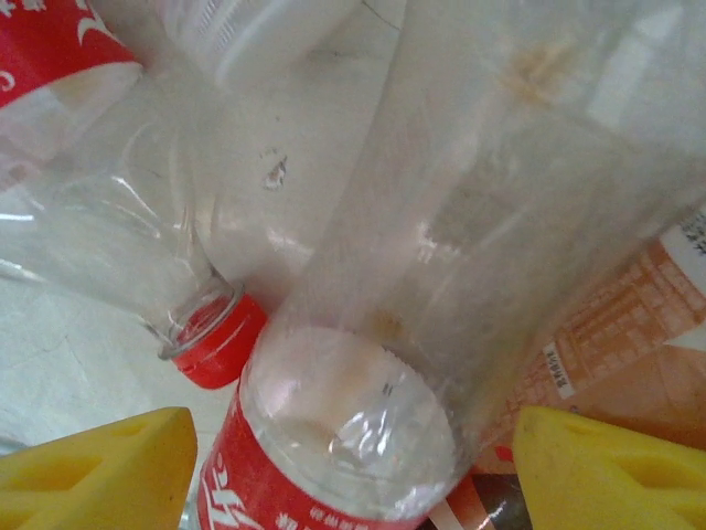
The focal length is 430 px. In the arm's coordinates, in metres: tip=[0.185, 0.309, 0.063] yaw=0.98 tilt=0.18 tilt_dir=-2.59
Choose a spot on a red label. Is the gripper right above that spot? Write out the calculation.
Red label: at (292, 494)
Going straight down, the gripper lands at: (354, 430)
Offset right in the image ≈ -0.012 m
Offset up in the image ≈ -0.011 m
Image right, in the arm's axes = (cos(yaw), sin(yaw)) = (cos(0.98), sin(0.98)) = (0.557, 0.830)
Image up, in the arm's axes = (-sin(yaw), cos(yaw)) = (-0.830, 0.557)
Move = offset right × image right + offset up × image up = -0.012 × (0.557, 0.830) + (-0.011) × (-0.830, 0.557) = (0.002, -0.016) m
Goal = tip + move = (0.185, 0.309) + (0.002, -0.016) = (0.187, 0.293) m
Distance to move = √(0.002² + (-0.016)²) = 0.016 m
Lined up (within 0.02 m)? 0.016 < 0.02, so yes
